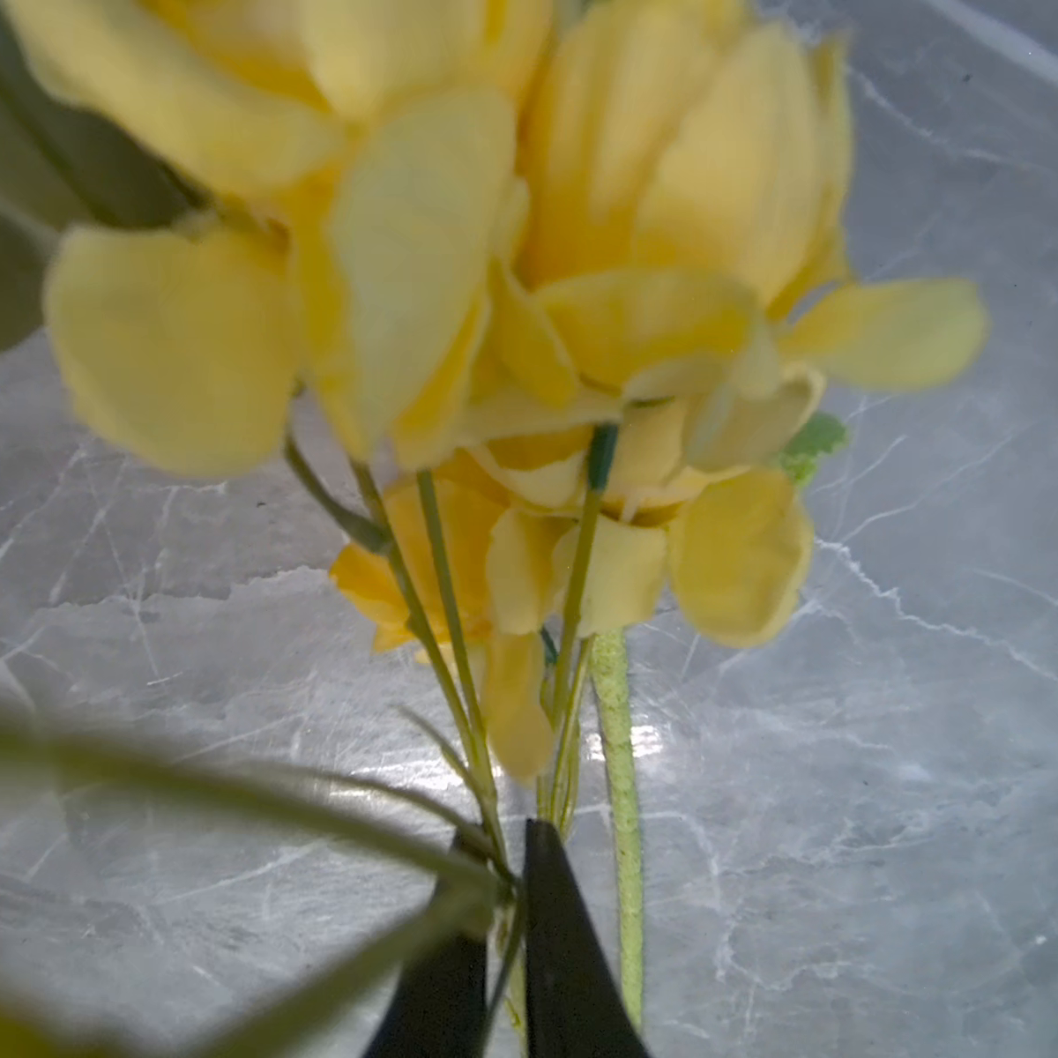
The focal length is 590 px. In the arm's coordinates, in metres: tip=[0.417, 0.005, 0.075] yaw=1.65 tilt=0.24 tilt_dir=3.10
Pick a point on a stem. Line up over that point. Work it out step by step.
Stem: pixel (609, 666)
Spot straight below the gripper: (503, 665)
Offset right in the picture ≈ 0.027 m
Offset up in the picture ≈ 0.002 m
Picture right, in the arm's axes = (cos(yaw), sin(yaw)) = (cos(1.65), sin(1.65)) = (-0.079, 0.997)
Picture up, in the arm's axes = (-sin(yaw), cos(yaw)) = (-0.997, -0.079)
Move = offset right × picture right + offset up × picture up = 0.027 × (-0.079, 0.997) + 0.002 × (-0.997, -0.079) = (-0.004, 0.027) m
Goal = tip + move = (0.417, 0.005) + (-0.004, 0.027) = (0.413, 0.032) m
Distance to move = √((-0.004)² + 0.027²) = 0.027 m
Lined up to begin with (within 0.02 m)? 0.027 ≥ 0.02, so no
